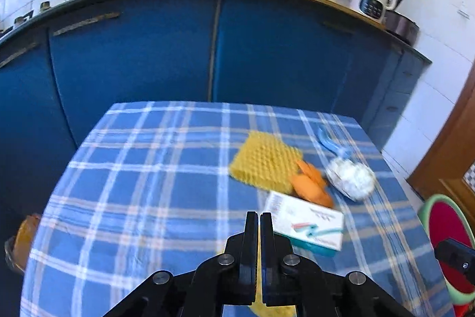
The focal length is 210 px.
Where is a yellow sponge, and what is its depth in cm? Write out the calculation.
Pixel: (266, 163)
Opposite edges: (238, 152), (296, 171)
Size in pixels = √((296 − 238)² + (171 − 152)²) = 61 px
Actual size ≈ 7.8 cm
Distance from the camera = focal length × actual size / size in pixels = 210 × 7.8 / 61 = 26.9 cm
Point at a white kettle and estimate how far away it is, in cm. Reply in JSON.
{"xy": [375, 1], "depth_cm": 58.1}
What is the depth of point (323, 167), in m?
0.31
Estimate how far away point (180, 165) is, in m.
0.26
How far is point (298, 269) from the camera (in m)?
0.08
